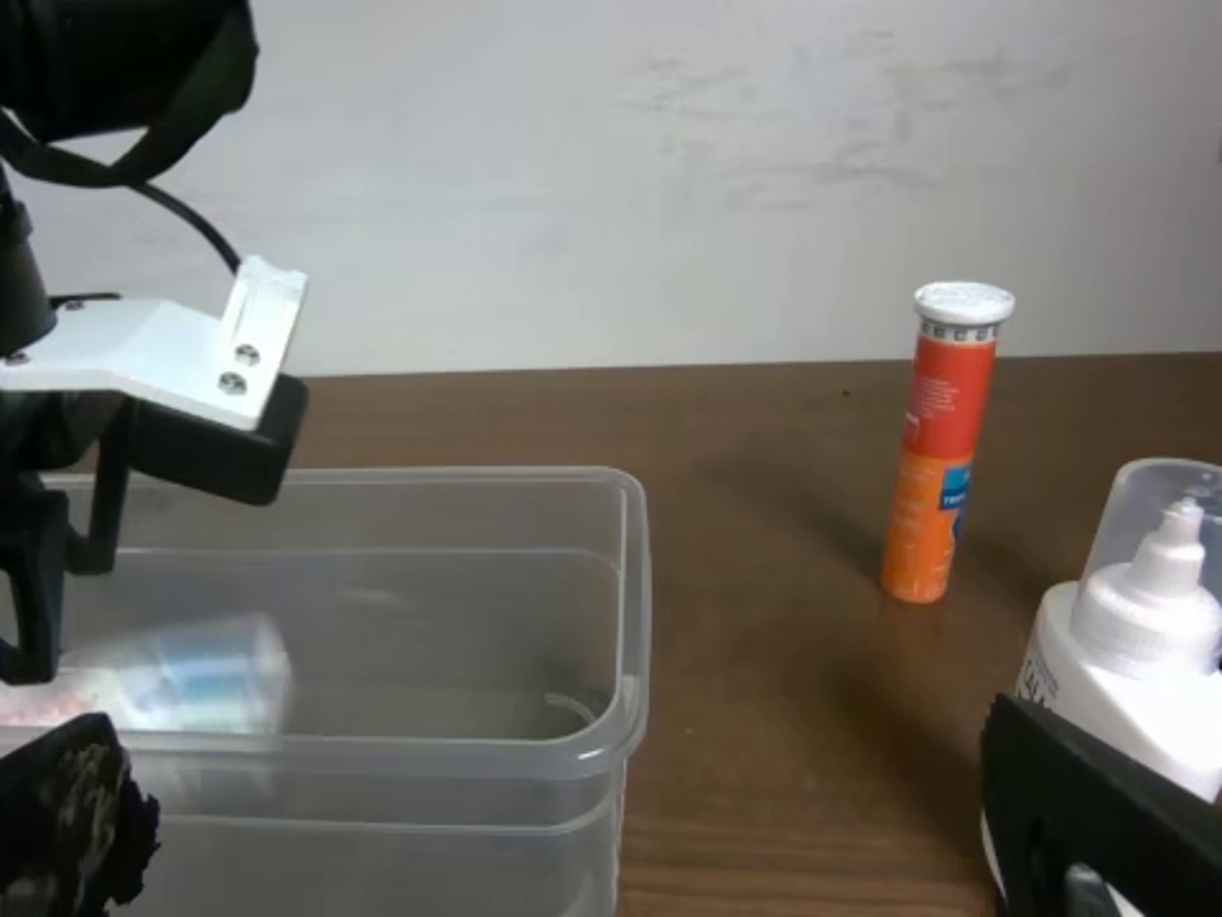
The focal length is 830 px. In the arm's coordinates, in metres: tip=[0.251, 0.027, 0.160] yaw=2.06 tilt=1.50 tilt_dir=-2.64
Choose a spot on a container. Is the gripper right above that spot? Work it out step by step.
Container: at (451, 584)
Spot straight below the gripper: below the image
Offset right in the image ≈ -0.038 m
Offset up in the image ≈ 0.190 m
Image right, in the arm's axes = (cos(yaw), sin(yaw)) = (cos(2.06), sin(2.06)) = (-0.470, 0.883)
Image up, in the arm's axes = (-sin(yaw), cos(yaw)) = (-0.883, -0.470)
Move = offset right × image right + offset up × image up = -0.038 × (-0.470, 0.883) + 0.190 × (-0.883, -0.470) = (-0.150, -0.123) m
Goal = tip + move = (0.251, 0.027) + (-0.150, -0.123) = (0.101, -0.096) m
Distance to move = √((-0.150)² + (-0.123)²) = 0.194 m
Lined up (within 0.02 m)? 0.194 ≥ 0.02, so no
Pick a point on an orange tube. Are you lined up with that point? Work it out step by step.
Orange tube: at (966, 309)
Spot straight below the gripper: below the image
Offset right in the image ≈ 0.159 m
Offset up in the image ≈ 0.227 m
Image right, in the arm's axes = (cos(yaw), sin(yaw)) = (cos(2.06), sin(2.06)) = (-0.470, 0.883)
Image up, in the arm's axes = (-sin(yaw), cos(yaw)) = (-0.883, -0.470)
Move = offset right × image right + offset up × image up = 0.159 × (-0.470, 0.883) + 0.227 × (-0.883, -0.470) = (-0.275, 0.034) m
Goal = tip + move = (0.251, 0.027) + (-0.275, 0.034) = (-0.024, 0.061) m
Distance to move = √((-0.275)² + 0.034²) = 0.277 m
Lined up (within 0.02 m)? 0.277 ≥ 0.02, so no
